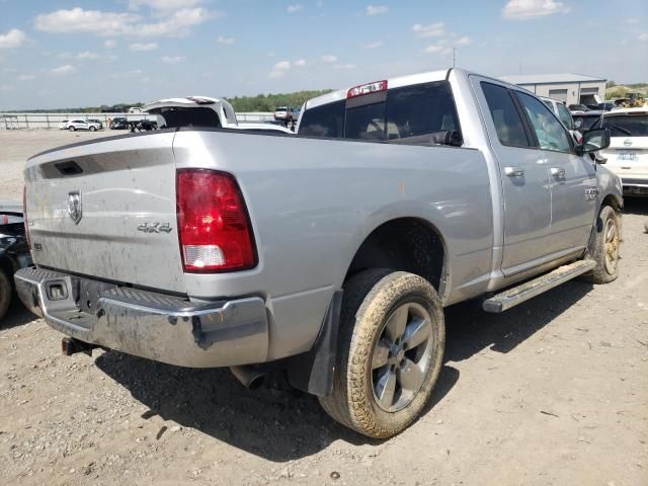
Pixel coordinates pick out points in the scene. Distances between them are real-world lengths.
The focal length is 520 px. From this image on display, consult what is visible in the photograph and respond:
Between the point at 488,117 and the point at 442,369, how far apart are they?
1.79 metres

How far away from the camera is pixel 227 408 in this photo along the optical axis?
3.18m

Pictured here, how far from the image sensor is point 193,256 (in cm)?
207

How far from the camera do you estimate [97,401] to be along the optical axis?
330cm

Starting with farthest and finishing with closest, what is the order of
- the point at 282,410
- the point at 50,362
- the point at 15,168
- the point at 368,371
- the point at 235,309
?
1. the point at 15,168
2. the point at 50,362
3. the point at 282,410
4. the point at 368,371
5. the point at 235,309

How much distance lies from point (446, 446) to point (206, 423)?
1365 millimetres

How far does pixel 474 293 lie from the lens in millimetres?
3479

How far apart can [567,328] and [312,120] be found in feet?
9.19

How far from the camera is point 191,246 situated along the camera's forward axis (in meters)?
2.07

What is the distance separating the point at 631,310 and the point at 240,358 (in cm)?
403

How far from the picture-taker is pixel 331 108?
14.2 ft

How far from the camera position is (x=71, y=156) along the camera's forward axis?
2.59 metres

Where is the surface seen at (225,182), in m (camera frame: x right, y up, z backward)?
(-0.39, 0.24, -2.04)

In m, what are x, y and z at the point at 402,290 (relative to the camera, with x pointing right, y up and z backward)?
(0.41, -0.25, -2.72)

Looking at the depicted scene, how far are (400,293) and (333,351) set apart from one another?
0.51 metres

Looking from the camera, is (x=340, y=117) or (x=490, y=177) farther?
(x=340, y=117)

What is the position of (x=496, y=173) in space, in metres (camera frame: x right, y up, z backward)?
(1.15, 0.46, -3.44)

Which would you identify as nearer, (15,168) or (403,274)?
(403,274)

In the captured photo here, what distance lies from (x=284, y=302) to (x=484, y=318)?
2.95 m

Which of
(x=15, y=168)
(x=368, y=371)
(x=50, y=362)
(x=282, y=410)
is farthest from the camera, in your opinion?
(x=15, y=168)

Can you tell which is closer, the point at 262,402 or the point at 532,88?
the point at 262,402

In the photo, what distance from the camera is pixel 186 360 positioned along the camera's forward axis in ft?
6.89

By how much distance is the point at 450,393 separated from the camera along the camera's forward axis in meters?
3.31
